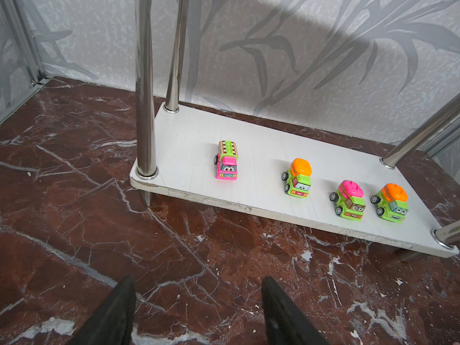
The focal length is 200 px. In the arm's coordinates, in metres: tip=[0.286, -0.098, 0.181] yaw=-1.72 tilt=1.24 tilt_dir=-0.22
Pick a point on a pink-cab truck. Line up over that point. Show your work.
Pink-cab truck: at (226, 157)
Going straight down, the gripper lands at: (164, 342)
Gap right in the picture ≈ 0.057 m
Gap up in the picture ≈ 0.182 m
Picture right, in the arm's axes = (cos(yaw), sin(yaw)) = (cos(-1.72), sin(-1.72)) = (-0.149, -0.989)
Picture up, in the arm's axes = (-sin(yaw), cos(yaw)) = (0.989, -0.149)
Move = gap right * picture right + gap up * picture up = 0.057 * (-0.149, -0.989) + 0.182 * (0.989, -0.149) = (0.172, -0.083) m
Target = tip + move = (0.286, -0.098) + (0.172, -0.083) = (0.458, -0.181) m
Length of the move = sqrt(0.172^2 + (-0.083)^2) = 0.191 m
Lined up to begin with (within 0.02 m)? 0.191 >= 0.02, so no
